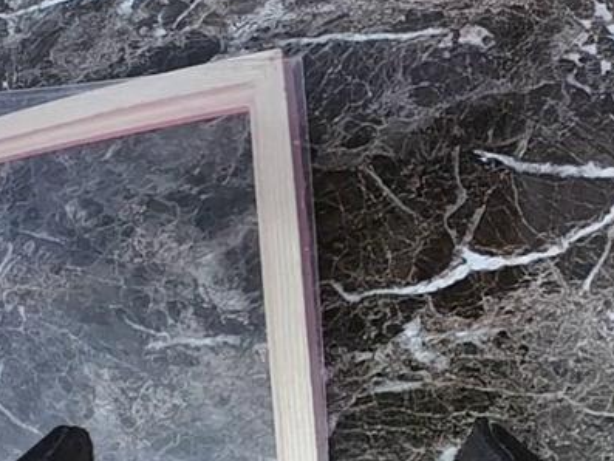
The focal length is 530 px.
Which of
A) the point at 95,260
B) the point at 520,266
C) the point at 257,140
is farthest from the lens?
the point at 95,260

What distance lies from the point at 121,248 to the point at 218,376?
0.080 m

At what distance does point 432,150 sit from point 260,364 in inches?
4.74

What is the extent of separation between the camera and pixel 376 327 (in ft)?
0.731

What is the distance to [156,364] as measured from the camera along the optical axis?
0.793ft

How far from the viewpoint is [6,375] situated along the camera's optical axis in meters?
0.260

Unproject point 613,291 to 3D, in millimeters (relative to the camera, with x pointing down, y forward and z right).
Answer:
(28, 202, 131)

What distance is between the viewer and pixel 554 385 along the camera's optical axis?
0.203m

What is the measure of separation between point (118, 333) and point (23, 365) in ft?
0.224

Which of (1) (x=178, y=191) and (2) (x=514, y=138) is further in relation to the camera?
(1) (x=178, y=191)

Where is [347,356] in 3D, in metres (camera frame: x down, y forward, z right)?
(0.054, 0.224, 0.017)

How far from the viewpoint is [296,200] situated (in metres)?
0.231

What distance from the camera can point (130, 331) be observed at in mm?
246

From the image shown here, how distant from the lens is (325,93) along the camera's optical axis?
0.239 meters

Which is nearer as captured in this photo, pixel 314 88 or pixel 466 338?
pixel 466 338

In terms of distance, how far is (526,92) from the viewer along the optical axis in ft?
0.718

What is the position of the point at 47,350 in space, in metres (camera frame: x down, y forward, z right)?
(0.066, 0.256, -0.138)

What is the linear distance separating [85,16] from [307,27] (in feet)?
0.450

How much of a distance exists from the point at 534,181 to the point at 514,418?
101 millimetres

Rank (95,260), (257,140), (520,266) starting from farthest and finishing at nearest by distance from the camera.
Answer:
(95,260)
(257,140)
(520,266)

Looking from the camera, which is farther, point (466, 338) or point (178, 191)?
point (178, 191)

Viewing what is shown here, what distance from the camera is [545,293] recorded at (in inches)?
8.22

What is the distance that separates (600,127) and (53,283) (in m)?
0.281
